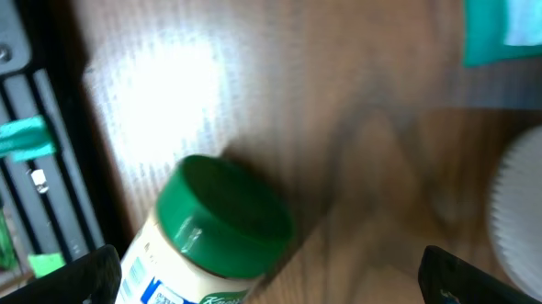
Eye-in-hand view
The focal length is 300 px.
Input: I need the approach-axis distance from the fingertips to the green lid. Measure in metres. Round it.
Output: 0.03 m.
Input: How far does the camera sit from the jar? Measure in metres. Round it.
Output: 0.12 m.
